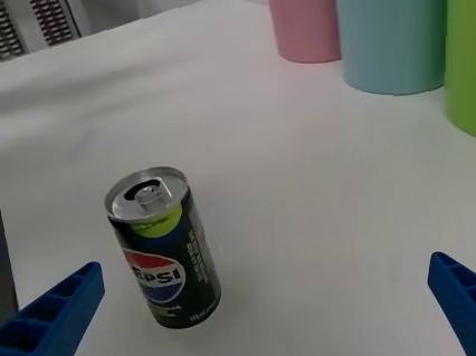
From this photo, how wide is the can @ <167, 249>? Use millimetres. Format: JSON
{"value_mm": 50}
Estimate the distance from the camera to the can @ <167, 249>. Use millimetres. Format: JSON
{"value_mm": 263}
